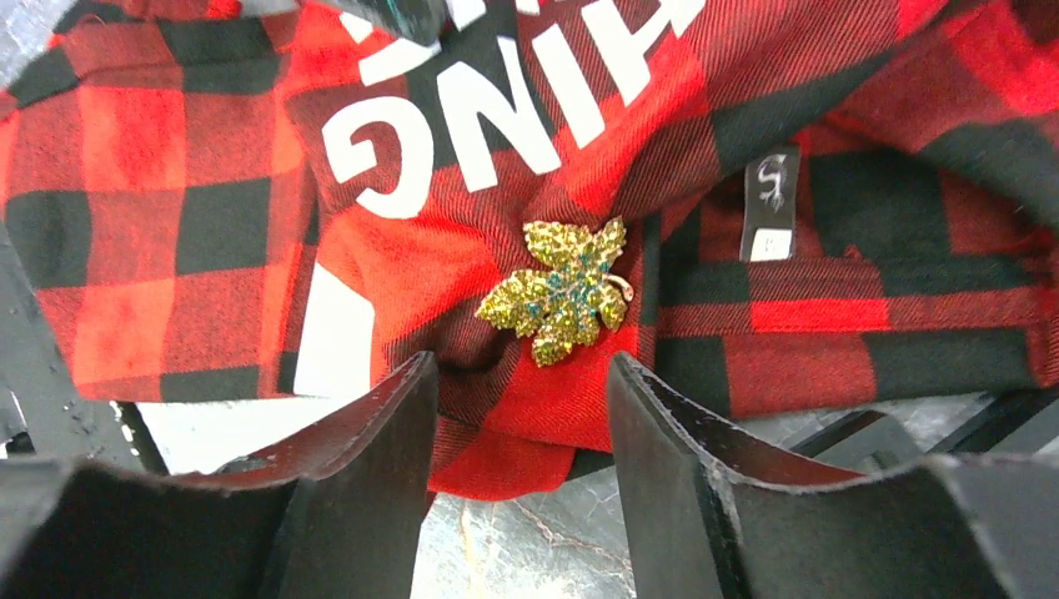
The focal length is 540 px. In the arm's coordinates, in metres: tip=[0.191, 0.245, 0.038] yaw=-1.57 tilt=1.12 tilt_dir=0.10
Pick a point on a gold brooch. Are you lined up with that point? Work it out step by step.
Gold brooch: at (542, 302)
Where the gripper would land, going straight down: (521, 361)
Offset right in the picture: about 0.008 m
Offset up in the picture: about 0.014 m
Picture right, in the arm's axes = (cos(yaw), sin(yaw)) = (cos(-1.57), sin(-1.57)) = (0.001, -1.000)
Picture up, in the arm's axes = (-sin(yaw), cos(yaw)) = (1.000, 0.001)
Move = offset right * picture right + offset up * picture up = 0.008 * (0.001, -1.000) + 0.014 * (1.000, 0.001) = (0.014, -0.008) m
Goal = tip + move = (0.191, 0.245) + (0.014, -0.008) = (0.205, 0.237) m
Distance to move = sqrt(0.014^2 + (-0.008)^2) = 0.016 m
Lined up (within 0.02 m)? 0.016 < 0.02, so yes
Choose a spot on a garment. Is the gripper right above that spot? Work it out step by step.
Garment: at (236, 150)
Where the gripper would land, going straight down: (521, 361)
Offset right in the picture: about -0.123 m
Offset up in the picture: about 0.090 m
Picture right, in the arm's axes = (cos(yaw), sin(yaw)) = (cos(-1.57), sin(-1.57)) = (0.001, -1.000)
Picture up, in the arm's axes = (-sin(yaw), cos(yaw)) = (1.000, 0.001)
Move = offset right * picture right + offset up * picture up = -0.123 * (0.001, -1.000) + 0.090 * (1.000, 0.001) = (0.090, 0.123) m
Goal = tip + move = (0.191, 0.245) + (0.090, 0.123) = (0.281, 0.368) m
Distance to move = sqrt(0.090^2 + 0.123^2) = 0.152 m
Lined up (within 0.02 m)? 0.152 >= 0.02, so no
